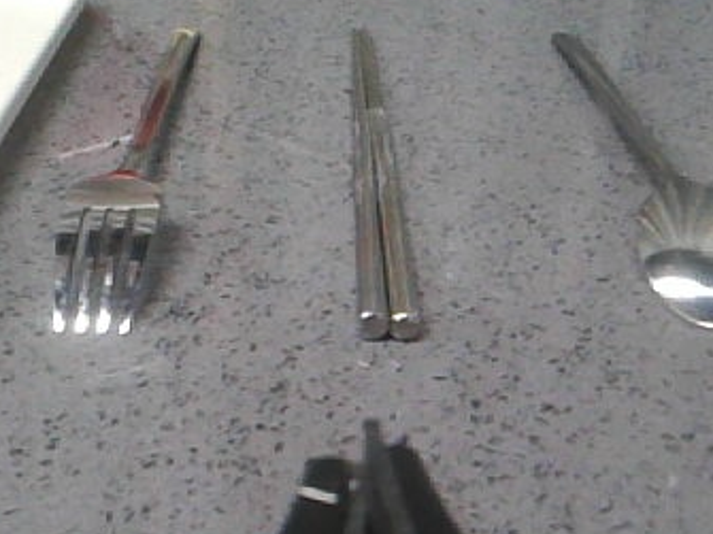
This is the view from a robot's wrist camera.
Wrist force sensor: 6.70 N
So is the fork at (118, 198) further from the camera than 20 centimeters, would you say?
Yes.
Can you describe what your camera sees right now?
I see a speckled grey surface with a metal fork on the left, a pair of metal chopsticks in the middle and a metal spoon on the right. Part of a white object shows in the top left corner, and dark gripper parts are at the bottom edge.
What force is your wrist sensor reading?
6.70 N
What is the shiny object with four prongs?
A metal fork
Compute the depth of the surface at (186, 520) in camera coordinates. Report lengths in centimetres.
19
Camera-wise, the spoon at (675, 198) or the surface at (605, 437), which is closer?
surface at (605, 437)
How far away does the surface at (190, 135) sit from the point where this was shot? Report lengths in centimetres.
32
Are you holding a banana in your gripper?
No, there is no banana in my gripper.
